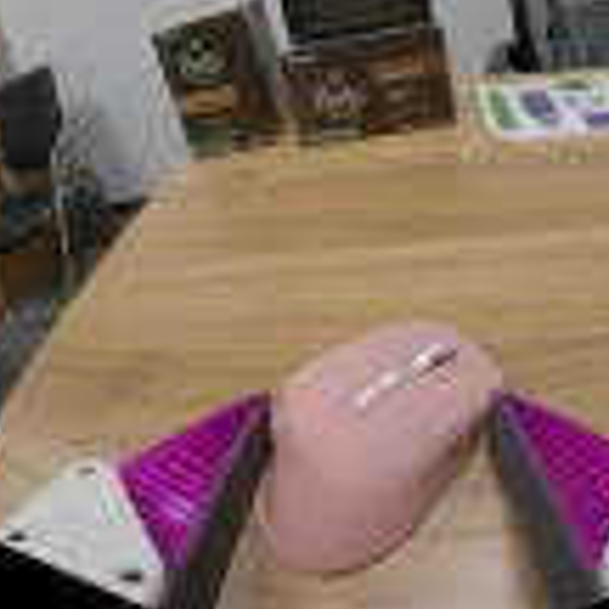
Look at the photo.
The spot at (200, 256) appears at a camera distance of 37.2 centimetres.
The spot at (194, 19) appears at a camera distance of 40.4 centimetres.
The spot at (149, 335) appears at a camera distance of 31.8 centimetres.
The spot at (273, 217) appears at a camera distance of 38.6 centimetres.
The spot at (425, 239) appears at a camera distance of 31.1 centimetres.
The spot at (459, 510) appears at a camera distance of 18.1 centimetres.
